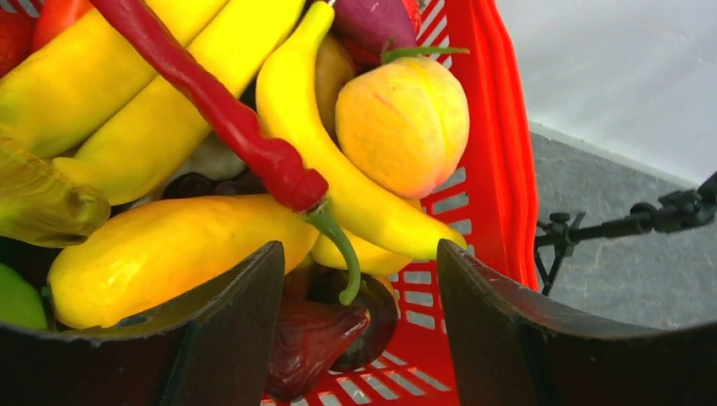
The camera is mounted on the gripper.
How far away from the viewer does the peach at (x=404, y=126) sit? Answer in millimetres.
approximately 188 mm

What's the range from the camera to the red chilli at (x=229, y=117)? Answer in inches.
approximately 6.5 in

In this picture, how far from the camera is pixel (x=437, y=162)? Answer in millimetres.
approximately 201 mm

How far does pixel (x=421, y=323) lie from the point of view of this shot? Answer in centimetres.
approximately 26.9 cm

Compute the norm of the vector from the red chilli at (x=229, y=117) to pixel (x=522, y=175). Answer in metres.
approximately 0.154 m

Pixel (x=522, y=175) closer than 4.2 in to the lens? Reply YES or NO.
NO

